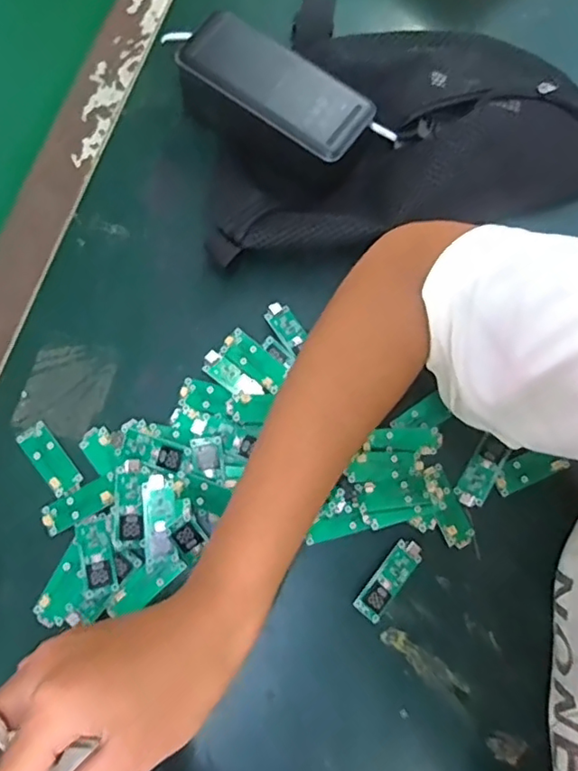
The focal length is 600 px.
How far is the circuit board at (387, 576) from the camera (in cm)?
35.8
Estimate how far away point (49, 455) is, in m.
0.374
